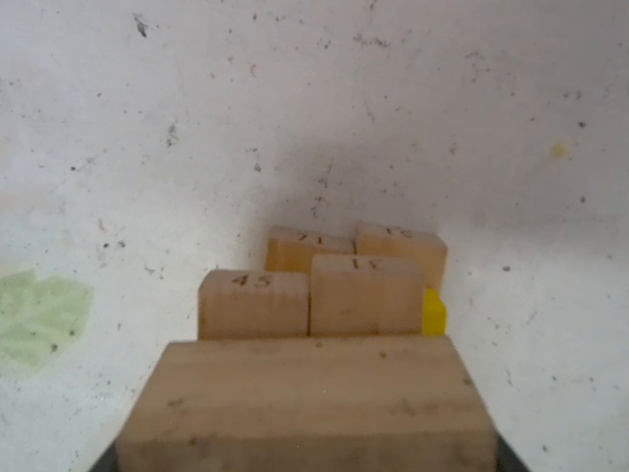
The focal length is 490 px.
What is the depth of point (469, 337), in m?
0.151
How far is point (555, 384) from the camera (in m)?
0.152
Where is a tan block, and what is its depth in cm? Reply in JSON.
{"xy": [306, 454], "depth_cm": 7.8}
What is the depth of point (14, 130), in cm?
14.8
